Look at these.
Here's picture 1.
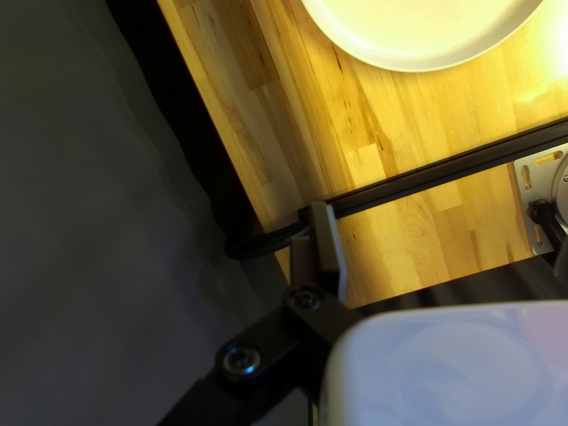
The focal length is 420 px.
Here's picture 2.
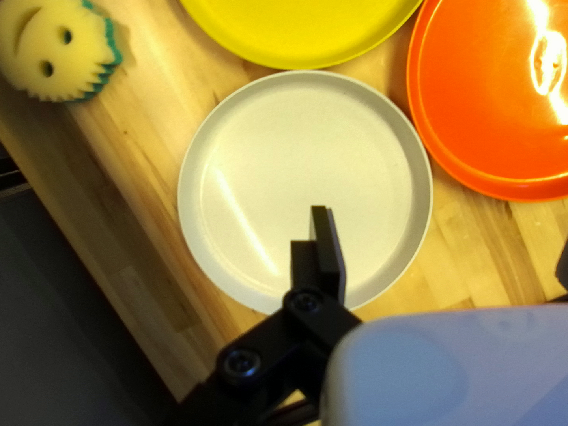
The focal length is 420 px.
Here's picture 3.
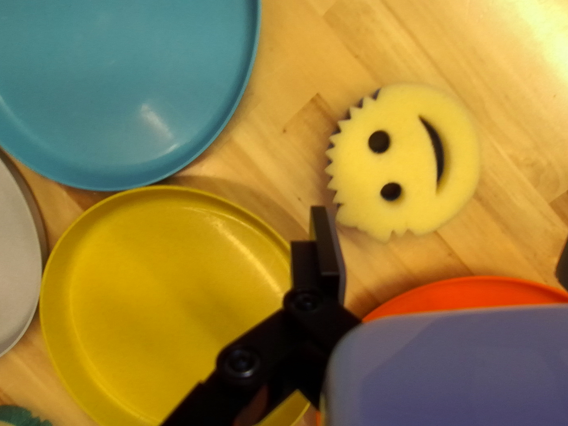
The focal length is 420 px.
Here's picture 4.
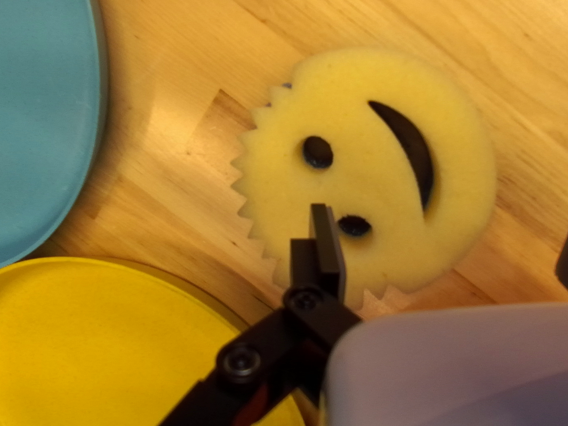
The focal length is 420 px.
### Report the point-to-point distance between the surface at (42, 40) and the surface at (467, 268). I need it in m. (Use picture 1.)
0.531 m

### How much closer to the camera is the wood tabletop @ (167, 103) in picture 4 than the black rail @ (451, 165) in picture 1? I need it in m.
0.249 m

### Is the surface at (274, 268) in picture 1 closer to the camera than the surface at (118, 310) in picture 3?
no

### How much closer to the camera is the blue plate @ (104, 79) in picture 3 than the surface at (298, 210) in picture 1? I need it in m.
0.161 m

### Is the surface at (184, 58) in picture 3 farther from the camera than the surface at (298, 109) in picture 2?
no

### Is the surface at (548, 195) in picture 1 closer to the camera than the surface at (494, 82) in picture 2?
no

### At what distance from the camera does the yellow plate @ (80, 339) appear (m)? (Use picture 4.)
0.266 m

